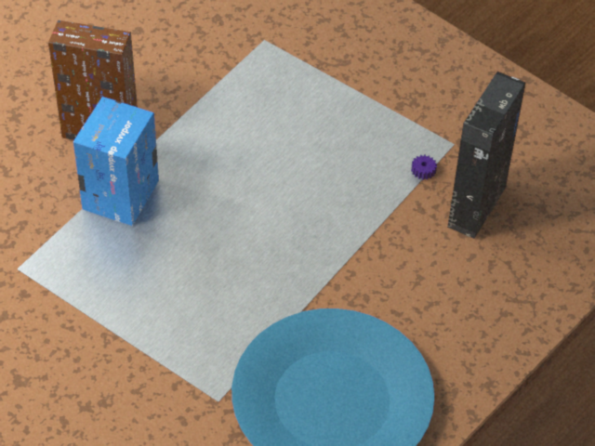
Q1. Find the depth of pixel (130, 80). No need to be exact.
A1. ~6 feet

Q2. What's the depth to pixel (575, 64)? No need to be exact.
A2. ~10 feet

Q3. the camera and the plate seen at (332, 383) more than 2 feet apart?
A3. yes

Q4. depth of the box seen at (485, 153)
No need to be exact.
A4. ~6 feet

